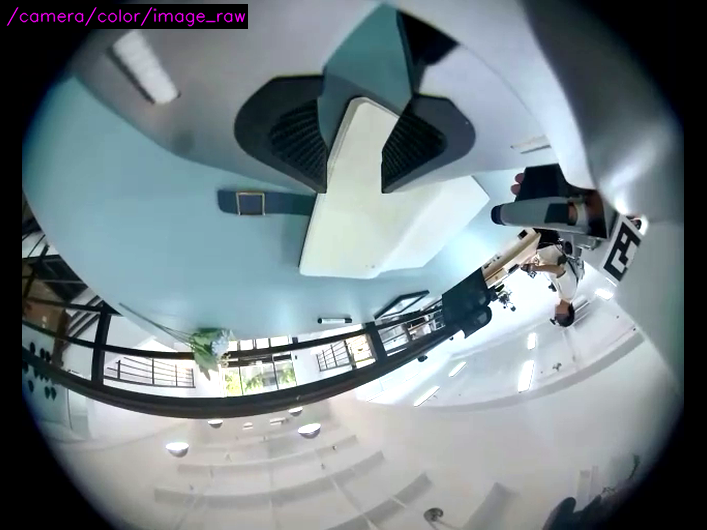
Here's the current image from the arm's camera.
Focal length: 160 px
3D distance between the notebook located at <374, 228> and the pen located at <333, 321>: 37 cm
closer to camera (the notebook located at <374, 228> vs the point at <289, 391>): the notebook located at <374, 228>
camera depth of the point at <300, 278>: 25 cm
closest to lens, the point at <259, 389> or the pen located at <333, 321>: the pen located at <333, 321>
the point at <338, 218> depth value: 16 cm
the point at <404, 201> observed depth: 16 cm
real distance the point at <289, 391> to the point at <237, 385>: 596 cm
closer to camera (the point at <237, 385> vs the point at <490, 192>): the point at <490, 192>
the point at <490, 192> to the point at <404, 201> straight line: 19 cm
